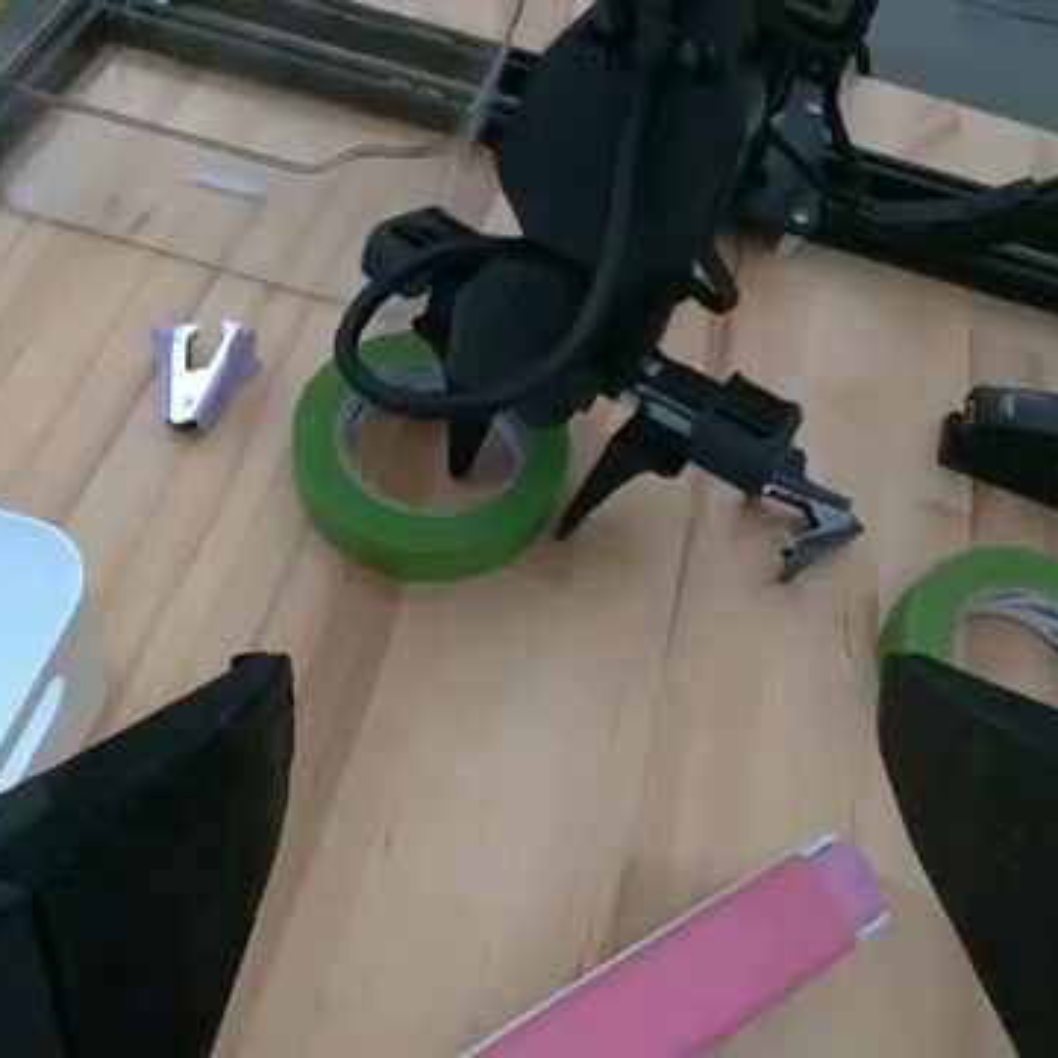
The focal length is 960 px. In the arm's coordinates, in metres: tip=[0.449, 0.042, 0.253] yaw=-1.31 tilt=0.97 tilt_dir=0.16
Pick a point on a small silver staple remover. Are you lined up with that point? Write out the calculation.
Small silver staple remover: pixel (204, 380)
Going straight down, the gripper lands at: (434, 1033)
Offset right in the image ≈ -0.116 m
Offset up in the image ≈ 0.255 m
Image right, in the arm's axes = (cos(yaw), sin(yaw)) = (cos(-1.31), sin(-1.31)) = (0.258, -0.966)
Image up, in the arm's axes = (-sin(yaw), cos(yaw)) = (0.966, 0.258)
Move = offset right × image right + offset up × image up = -0.116 × (0.258, -0.966) + 0.255 × (0.966, 0.258) = (0.216, 0.178) m
Goal = tip + move = (0.449, 0.042) + (0.216, 0.178) = (0.665, 0.220) m
Distance to move = √(0.216² + 0.178²) = 0.280 m
Lined up (within 0.02 m)? 0.280 ≥ 0.02, so no
